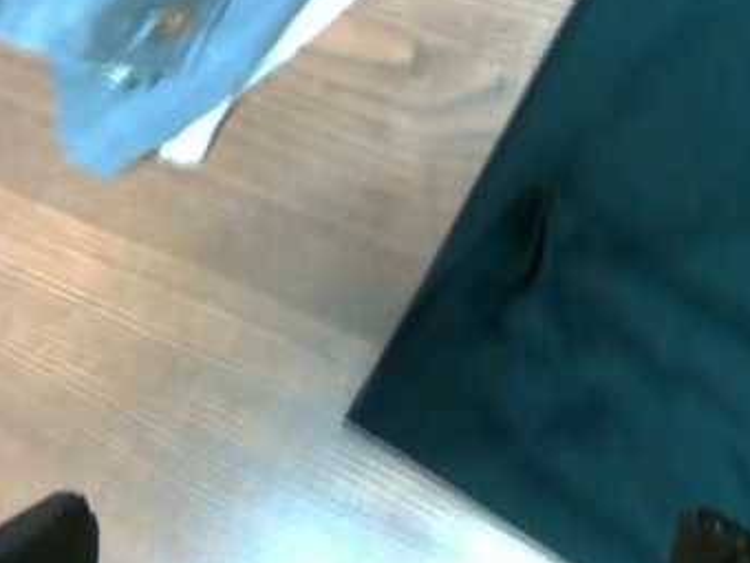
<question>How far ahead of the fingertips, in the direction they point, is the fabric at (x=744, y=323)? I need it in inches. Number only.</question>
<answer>6.8</answer>
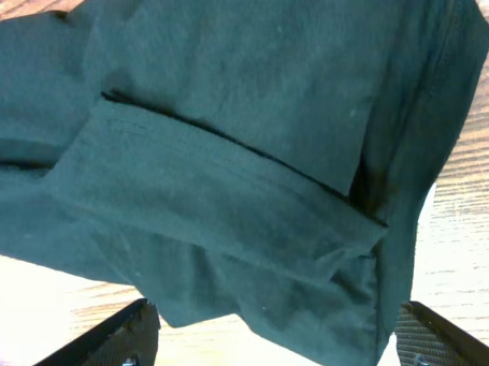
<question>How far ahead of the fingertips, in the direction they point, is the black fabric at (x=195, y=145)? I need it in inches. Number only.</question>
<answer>4.8</answer>
